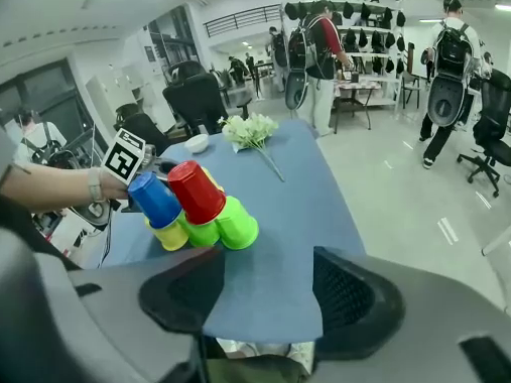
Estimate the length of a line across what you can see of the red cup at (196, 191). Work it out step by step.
Physical span ≈ 5.3 cm
Endpoints: (179, 201), (213, 183)
Apparent span = √((213 - 179)² + (201 - 183)²) = 38 px
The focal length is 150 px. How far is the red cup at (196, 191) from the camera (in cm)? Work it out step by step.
Depth = focal length · physical span / apparent span = 150 · 5.3 / 38 = 20.9 cm
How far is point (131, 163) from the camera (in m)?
0.226
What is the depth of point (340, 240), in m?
0.229
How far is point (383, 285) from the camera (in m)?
0.042
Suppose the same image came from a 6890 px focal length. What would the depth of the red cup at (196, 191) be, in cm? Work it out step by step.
Depth = focal length · physical span / apparent span = 6890 · 5.3 / 38 = 961.0 cm
